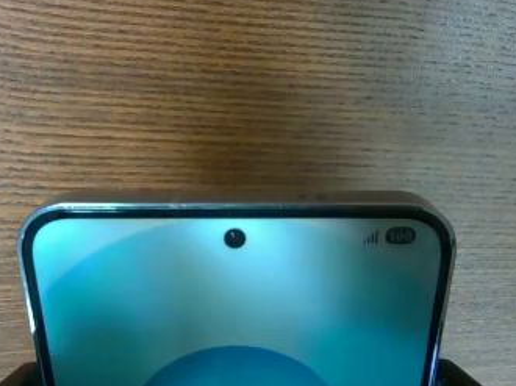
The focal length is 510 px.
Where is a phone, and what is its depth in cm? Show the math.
Location: (238, 311)
Opposite edges: (35, 341), (438, 341)
Apparent size = 438 - 35 = 403 px
True size: about 6.9 cm
Distance from the camera = focal length * true size / apparent size = 510 * 6.9 / 403 = 8.7 cm
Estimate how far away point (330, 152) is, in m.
0.164
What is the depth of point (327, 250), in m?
0.082
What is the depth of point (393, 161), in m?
0.172
